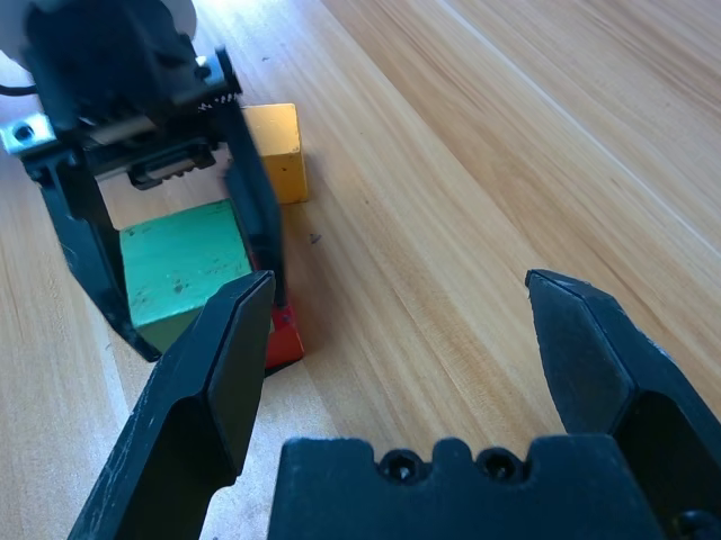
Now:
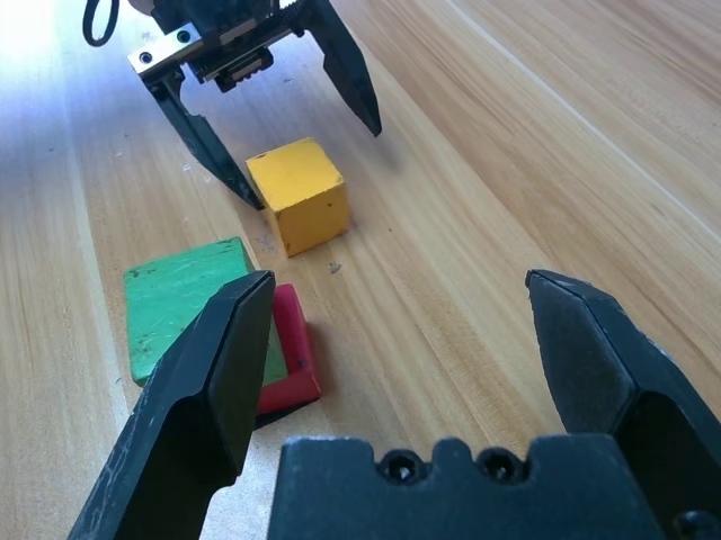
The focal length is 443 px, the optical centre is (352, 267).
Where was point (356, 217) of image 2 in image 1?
[335, 190]
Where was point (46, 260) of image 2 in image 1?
[29, 234]
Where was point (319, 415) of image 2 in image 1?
[302, 373]
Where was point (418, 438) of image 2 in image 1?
[395, 392]
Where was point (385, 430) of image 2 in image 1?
[365, 385]
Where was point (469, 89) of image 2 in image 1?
[441, 69]
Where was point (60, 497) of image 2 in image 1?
[56, 455]
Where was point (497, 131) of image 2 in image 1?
[468, 108]
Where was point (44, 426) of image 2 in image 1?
[37, 391]
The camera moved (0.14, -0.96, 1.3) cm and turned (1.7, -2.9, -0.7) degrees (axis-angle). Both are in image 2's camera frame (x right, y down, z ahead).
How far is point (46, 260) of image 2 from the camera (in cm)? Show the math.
Same point in image 1: (29, 234)
Lens distortion: small
Corrected for the turn = (29, 234) rotated by (-1.7, 2.9, 0.7) degrees = (63, 244)
Disparity in x = 63 - 46 = 17 px
Pixels from centre = 63 - 352 = -289 px
Depth = (focal length * move right - pixels from centre * move ahead) / disparity = (443 * 0.14 - (-289) * 1.3) / 17 = (62.02 - (-375.7)) / 17 = 437.72 / 17 = 25.7 cm
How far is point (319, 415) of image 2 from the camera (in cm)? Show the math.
Same point in image 1: (302, 373)
Lens distortion: small
Corrected for the turn = (302, 373) rotated by (-1.7, 2.9, 0.7) degrees = (323, 386)
Disparity in y = 386 - 415 = -29 px
Pixels from centre = 386 - 267 = 119 px
Depth = (focal length * move down - pixels from centre * move ahead) / disparity = (443 * (-0.96) - 119 * 1.3) / (-29) = (-425.28 - 154.7) / (-29) = -579.98 / (-29) = 20.0 cm
